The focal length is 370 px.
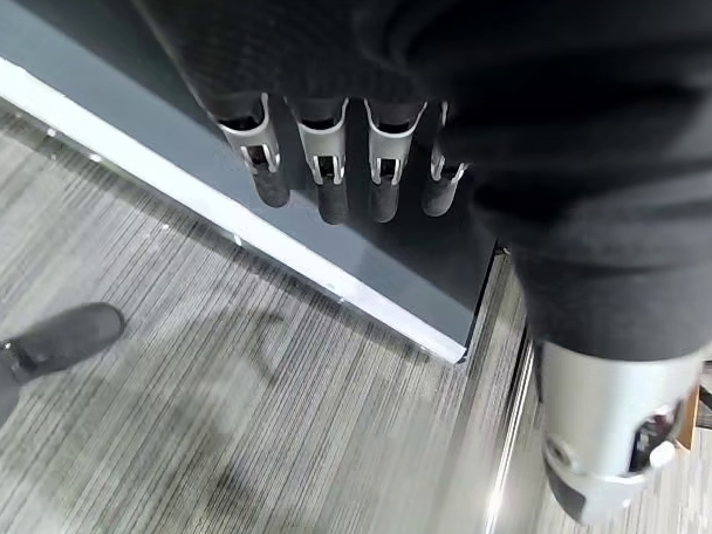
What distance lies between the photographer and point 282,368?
0.545m

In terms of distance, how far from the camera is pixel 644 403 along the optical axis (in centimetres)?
6.4

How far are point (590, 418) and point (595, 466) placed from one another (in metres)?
0.015

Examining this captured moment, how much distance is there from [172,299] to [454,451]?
52.8 centimetres

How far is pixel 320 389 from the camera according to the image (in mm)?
560

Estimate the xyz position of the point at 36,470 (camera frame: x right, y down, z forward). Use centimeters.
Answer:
(-36.7, 23.5, 42.1)

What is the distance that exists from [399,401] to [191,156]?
0.473 m

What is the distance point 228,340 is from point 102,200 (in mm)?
240

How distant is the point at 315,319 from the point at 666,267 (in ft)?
1.779

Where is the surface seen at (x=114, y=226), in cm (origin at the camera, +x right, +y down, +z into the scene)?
(-31.1, -5.1, 49.0)

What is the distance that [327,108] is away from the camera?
0.125 m

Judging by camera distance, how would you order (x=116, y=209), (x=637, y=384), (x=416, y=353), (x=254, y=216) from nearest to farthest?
(x=637, y=384) < (x=254, y=216) < (x=116, y=209) < (x=416, y=353)

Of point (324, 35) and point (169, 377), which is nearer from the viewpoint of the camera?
point (324, 35)

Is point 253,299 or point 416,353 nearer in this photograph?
point 253,299

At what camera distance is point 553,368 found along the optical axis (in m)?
0.072

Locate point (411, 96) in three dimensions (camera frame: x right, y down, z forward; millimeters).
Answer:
(11, -35, 77)

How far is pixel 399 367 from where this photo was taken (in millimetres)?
620

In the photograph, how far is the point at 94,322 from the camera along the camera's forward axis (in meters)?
0.466

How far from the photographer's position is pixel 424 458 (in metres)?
0.608

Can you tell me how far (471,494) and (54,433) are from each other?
632mm

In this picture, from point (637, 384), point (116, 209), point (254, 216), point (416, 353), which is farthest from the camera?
point (416, 353)

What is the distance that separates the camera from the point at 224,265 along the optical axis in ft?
1.760

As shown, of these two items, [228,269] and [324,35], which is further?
[228,269]
